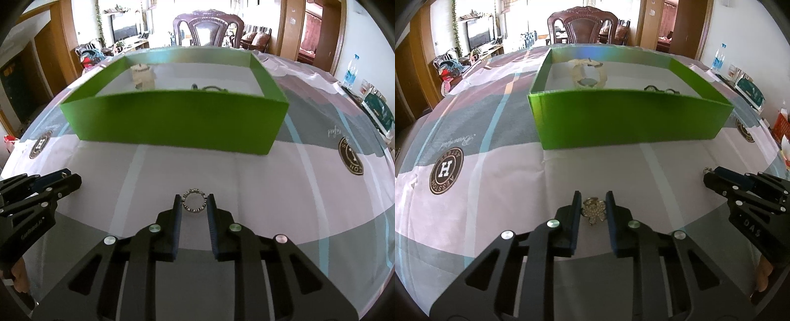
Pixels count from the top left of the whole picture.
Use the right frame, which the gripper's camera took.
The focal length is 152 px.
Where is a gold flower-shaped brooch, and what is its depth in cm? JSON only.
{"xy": [593, 210], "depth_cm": 12.2}
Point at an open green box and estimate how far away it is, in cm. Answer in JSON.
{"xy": [630, 118], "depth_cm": 14.7}
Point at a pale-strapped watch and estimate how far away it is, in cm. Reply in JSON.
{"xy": [589, 74], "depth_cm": 22.5}
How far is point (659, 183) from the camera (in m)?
0.15
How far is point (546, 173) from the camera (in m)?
0.15
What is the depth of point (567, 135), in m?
0.15
